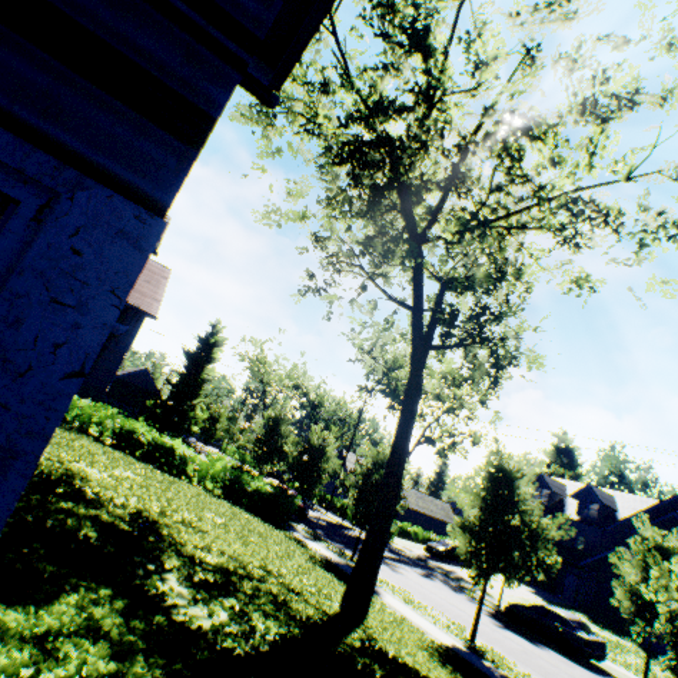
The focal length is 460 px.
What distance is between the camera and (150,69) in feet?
3.05

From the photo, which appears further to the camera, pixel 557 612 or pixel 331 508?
pixel 331 508

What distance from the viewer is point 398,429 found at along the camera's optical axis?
49.5 feet

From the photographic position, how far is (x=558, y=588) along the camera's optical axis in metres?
44.7

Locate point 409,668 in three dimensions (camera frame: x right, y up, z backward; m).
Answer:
(1.38, -6.44, -9.14)

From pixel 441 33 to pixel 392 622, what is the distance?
1748 centimetres

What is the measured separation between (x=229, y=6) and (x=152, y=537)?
10.1 meters

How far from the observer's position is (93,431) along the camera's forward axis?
73.9ft

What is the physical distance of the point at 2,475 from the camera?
0.76 metres

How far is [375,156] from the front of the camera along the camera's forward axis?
14.4 meters

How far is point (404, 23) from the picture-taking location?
13713mm

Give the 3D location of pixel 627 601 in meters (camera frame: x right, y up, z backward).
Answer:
(13.59, -12.37, -22.23)

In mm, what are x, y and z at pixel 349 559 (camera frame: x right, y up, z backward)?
(524, -11215, -23581)

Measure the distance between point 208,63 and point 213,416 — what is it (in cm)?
5458

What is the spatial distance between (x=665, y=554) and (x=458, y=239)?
19.7 m

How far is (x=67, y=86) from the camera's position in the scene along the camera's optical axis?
2.79 ft

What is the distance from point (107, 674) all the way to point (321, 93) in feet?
51.6

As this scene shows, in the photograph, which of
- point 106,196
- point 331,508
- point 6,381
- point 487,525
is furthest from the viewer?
point 331,508

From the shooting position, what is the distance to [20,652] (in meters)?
3.89

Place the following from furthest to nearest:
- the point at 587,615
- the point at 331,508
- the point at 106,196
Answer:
the point at 331,508 → the point at 587,615 → the point at 106,196

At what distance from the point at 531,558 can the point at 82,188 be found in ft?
65.6

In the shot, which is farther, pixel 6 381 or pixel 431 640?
pixel 431 640

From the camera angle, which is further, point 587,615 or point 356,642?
point 587,615
